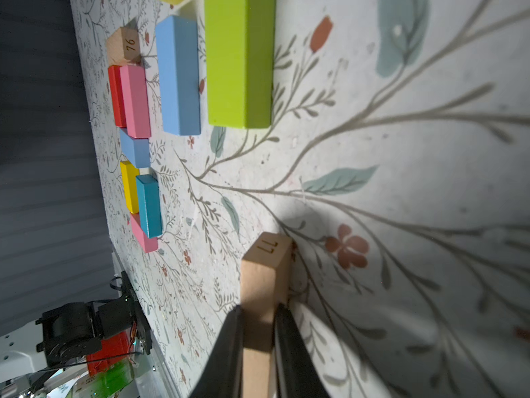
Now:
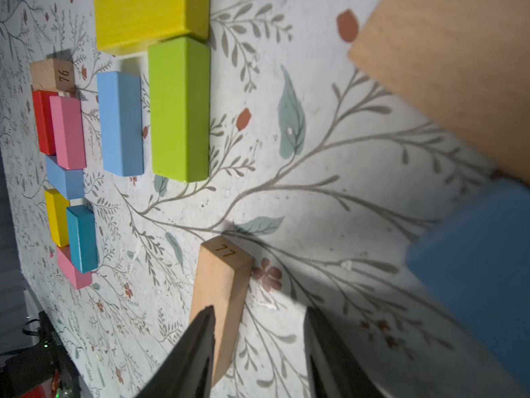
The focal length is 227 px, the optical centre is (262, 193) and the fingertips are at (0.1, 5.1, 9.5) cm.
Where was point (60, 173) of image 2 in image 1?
[130, 143]
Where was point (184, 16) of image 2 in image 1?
out of view
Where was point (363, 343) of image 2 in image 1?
[515, 363]
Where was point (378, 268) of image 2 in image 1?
out of view
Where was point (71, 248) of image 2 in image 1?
[140, 215]
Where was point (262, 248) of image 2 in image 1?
[340, 211]
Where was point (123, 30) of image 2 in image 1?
out of view
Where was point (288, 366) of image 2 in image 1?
[369, 366]
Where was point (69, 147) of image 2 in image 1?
[136, 117]
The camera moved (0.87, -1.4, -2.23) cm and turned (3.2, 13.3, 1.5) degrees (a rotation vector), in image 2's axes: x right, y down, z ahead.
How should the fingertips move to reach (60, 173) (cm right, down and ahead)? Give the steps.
Same point in image 1: (130, 143)
Lens distortion: small, but non-square pixels can throw off triangulation
Depth by eye ≈ 22.4 cm
Right of the camera ≈ -19.9 cm
Down from the camera ≈ -1.8 cm
From the fingertips = (right, down, depth) - fingertips = (-19.9, -1.8, 22.4) - (0.1, 5.1, 9.5) = (-20.0, -6.9, 12.9) cm
Would the fingertips close on that exact spot? no
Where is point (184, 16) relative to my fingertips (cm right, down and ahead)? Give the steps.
Same point in image 1: out of view, so can't triangulate
Depth by eye ≈ 9.6 cm
Right of the camera ≈ -3.3 cm
Down from the camera ≈ -7.0 cm
From the fingertips = (right, down, depth) - fingertips = (-3.3, -7.0, 9.6) - (0.1, 5.1, 9.5) = (-3.4, -12.1, 0.1) cm
Would the fingertips close on that exact spot? no
